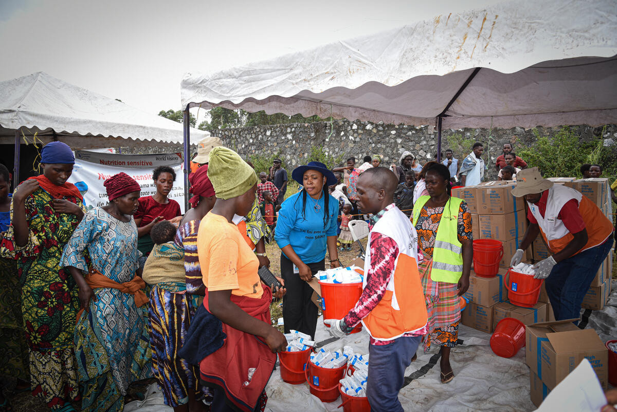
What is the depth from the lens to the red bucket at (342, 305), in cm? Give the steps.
Opposite edges: (351, 283), (352, 332)
Real size across the view ≈ 34.2 cm
Size in the image = √((352 - 351)² + (332 - 283)²) = 49 px
Focal length ≈ 330 px
Depth = focal length · real size / size in the image = 330 · 34.2 / 49 = 230.3 cm
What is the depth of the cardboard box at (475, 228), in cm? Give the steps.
Opposite edges: (474, 213), (476, 239)
Real size across the view ≈ 35.6 cm
Size in the image = √((476 - 474)² + (239 - 213)²) = 26 px
Depth = focal length · real size / size in the image = 330 · 35.6 / 26 = 451.8 cm
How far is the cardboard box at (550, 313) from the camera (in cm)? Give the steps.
Opposite edges: (550, 303), (550, 321)
Real size across the view ≈ 22.6 cm
Size in the image = 321 - 303 = 18 px
Depth = focal length · real size / size in the image = 330 · 22.6 / 18 = 414.3 cm
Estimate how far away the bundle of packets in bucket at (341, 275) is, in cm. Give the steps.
Opposite edges: (316, 277), (360, 274)
Real size across the view ≈ 30.9 cm
Size in the image = √((360 - 316)² + (277 - 274)²) = 44 px
Depth = focal length · real size / size in the image = 330 · 30.9 / 44 = 231.8 cm
